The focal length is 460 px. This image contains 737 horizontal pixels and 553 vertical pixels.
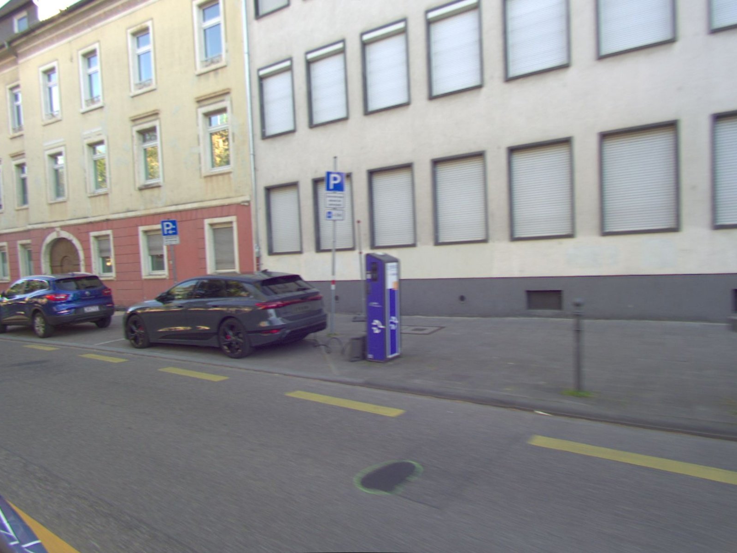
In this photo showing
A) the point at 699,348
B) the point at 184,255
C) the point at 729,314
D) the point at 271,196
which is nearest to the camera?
the point at 699,348

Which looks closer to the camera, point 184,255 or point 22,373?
point 22,373

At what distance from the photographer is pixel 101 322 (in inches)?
515

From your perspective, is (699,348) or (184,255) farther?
(184,255)

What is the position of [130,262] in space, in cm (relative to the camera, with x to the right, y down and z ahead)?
(-895, -51, 1706)

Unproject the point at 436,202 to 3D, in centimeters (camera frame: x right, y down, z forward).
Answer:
(166, -176, 1123)

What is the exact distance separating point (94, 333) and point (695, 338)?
14.0 meters

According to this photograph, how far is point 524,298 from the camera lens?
1033 centimetres

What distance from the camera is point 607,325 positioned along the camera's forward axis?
362 inches

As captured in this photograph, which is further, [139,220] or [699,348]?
[139,220]

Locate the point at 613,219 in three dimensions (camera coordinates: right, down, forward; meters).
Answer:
(5.01, -1.13, 9.52)

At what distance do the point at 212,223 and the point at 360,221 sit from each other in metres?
5.67

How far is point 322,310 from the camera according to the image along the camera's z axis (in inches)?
361

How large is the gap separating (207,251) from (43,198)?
1003cm

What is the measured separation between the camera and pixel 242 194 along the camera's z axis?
14418 mm

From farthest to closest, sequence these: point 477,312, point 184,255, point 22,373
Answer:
point 184,255
point 477,312
point 22,373

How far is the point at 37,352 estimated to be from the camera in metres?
10.3

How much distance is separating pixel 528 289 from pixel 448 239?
2192 mm

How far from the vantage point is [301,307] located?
27.3 ft

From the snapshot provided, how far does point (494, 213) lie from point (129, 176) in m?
13.5

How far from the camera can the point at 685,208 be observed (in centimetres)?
874

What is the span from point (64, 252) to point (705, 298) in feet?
72.1

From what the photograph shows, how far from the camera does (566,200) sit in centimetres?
989
